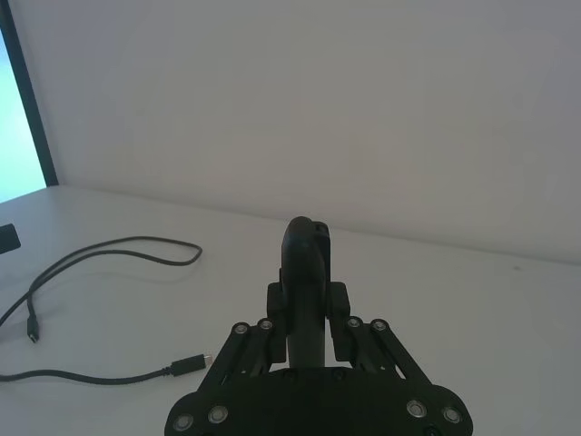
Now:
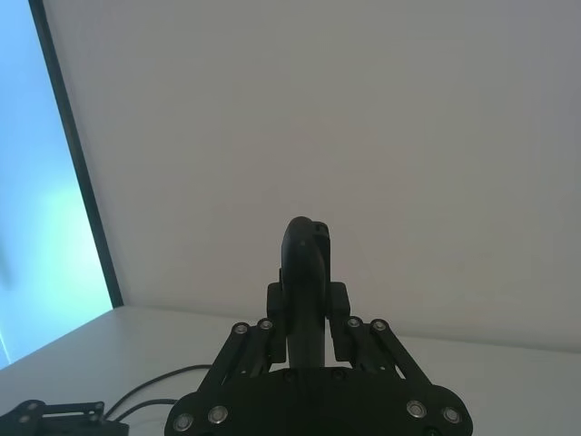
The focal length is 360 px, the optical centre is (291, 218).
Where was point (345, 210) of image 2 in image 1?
[294, 108]
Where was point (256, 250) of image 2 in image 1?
[203, 139]
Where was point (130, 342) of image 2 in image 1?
[69, 215]
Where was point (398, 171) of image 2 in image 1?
[347, 76]
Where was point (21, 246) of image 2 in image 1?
out of view
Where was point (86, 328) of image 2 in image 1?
[18, 200]
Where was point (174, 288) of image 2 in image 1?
[116, 171]
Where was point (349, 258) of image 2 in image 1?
[291, 155]
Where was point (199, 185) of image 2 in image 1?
[149, 64]
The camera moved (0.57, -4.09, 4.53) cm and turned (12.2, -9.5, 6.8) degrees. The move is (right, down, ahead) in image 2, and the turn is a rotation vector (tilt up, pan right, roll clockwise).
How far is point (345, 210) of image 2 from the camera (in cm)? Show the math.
Same point in image 1: (294, 108)
Lens distortion: small
Corrected for the turn = (294, 108) rotated by (-12.2, 9.5, -6.8) degrees = (345, 184)
Shift in y = 184 - 210 = -26 px
Pixels from centre = 184 - 218 = -34 px
Depth = (focal length · move down - pixels from centre · move ahead) / shift = (360 · (-4.09) - (-34) · 4.53) / (-26) = (-1472.4 - (-154.02)) / (-26) = -1318.38 / (-26) = 50.7 cm
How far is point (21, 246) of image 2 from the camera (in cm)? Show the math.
Same point in image 1: out of view, so can't triangulate
Estimated depth ≈ 105.6 cm
